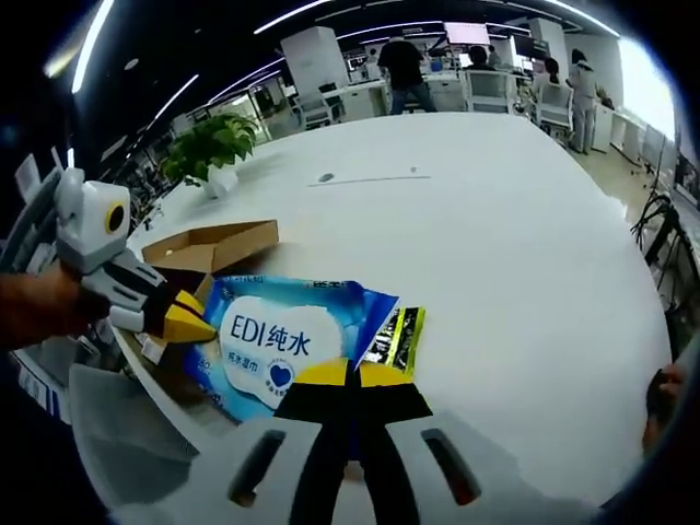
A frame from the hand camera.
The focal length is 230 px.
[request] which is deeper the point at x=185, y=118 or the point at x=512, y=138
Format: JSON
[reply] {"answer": "point at x=185, y=118"}
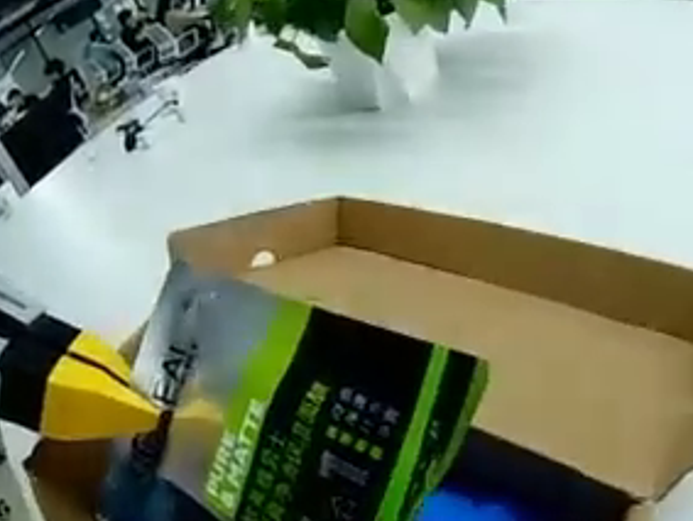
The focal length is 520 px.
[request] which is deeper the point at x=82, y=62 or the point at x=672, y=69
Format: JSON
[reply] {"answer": "point at x=82, y=62"}
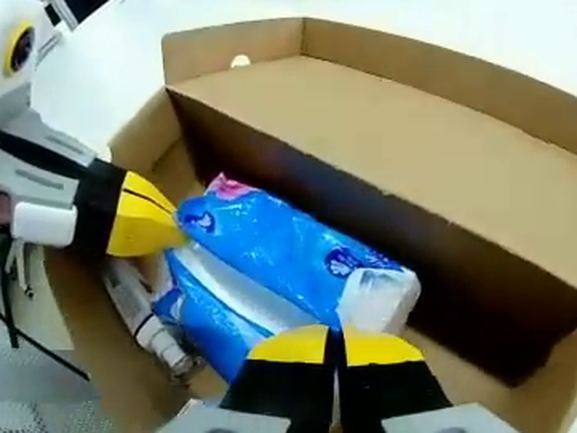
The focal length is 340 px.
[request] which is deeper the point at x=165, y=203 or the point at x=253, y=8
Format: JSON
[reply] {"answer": "point at x=253, y=8"}
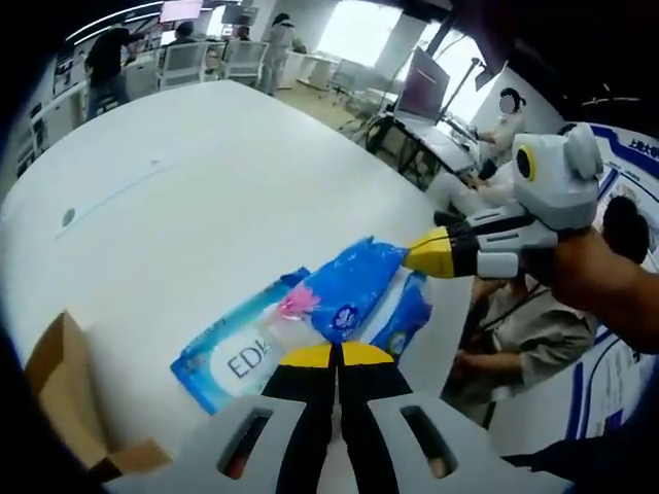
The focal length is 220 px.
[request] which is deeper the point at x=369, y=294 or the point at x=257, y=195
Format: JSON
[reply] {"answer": "point at x=257, y=195"}
